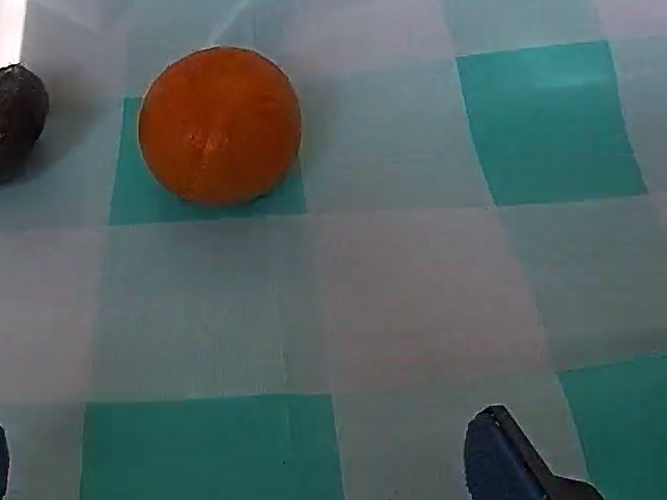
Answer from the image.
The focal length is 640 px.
Input: Which vertical line of a 3x3 composition grid lies closer to the orange fruit at pixel (221,115): right or left?
a: left b: right
Output: a: left
Input: To look directly at the orange fruit at pixel (221,115), should a person facing the camera head-on turn right or left?
a: right b: left
Output: a: right
